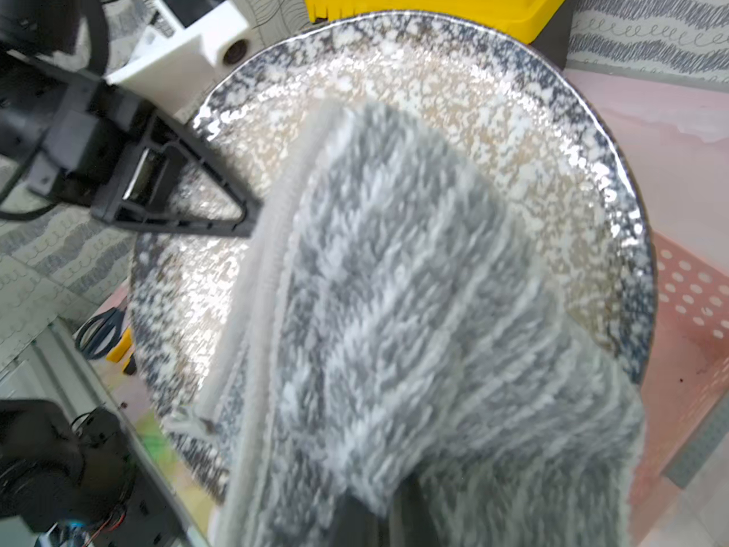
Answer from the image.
proximity winner the pink perforated basket at (703, 332) vs pixel (634, 66) ... pink perforated basket at (703, 332)
pixel (357, 56) depth (from camera) (cm) ... 21.3
dist pixel (634, 66) to pixel (15, 330) (cm) ... 95.2
front-most of pixel (211, 155), pixel (689, 180) ... pixel (211, 155)
closer one (pixel (15, 330), pixel (717, 435)) ... pixel (717, 435)
